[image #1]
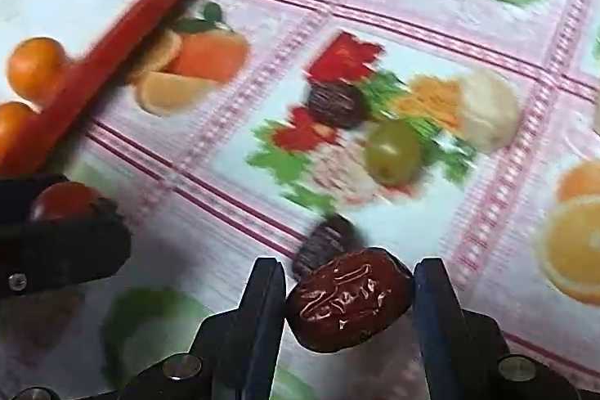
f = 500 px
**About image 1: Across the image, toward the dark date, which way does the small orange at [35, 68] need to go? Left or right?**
right

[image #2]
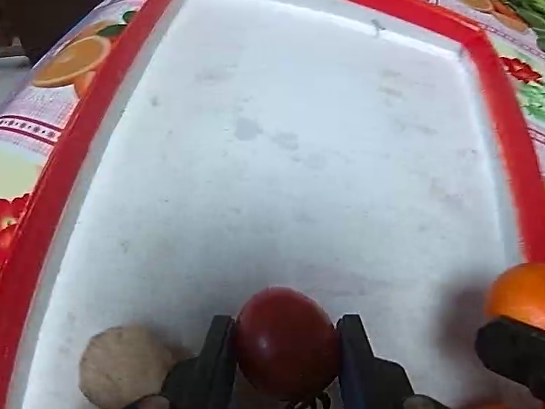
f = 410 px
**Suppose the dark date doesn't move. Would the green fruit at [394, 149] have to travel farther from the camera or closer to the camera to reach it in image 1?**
closer

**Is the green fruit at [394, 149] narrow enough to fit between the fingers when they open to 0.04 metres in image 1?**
yes

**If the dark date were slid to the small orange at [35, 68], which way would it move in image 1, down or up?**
up

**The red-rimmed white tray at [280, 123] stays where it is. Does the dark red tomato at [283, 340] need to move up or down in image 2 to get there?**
up

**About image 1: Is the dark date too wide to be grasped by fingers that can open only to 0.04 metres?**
no

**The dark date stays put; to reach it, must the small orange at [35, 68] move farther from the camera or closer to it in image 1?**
closer

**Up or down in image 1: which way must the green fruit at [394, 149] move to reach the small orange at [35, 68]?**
up

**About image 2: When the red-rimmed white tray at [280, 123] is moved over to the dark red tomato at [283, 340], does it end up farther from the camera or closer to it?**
closer

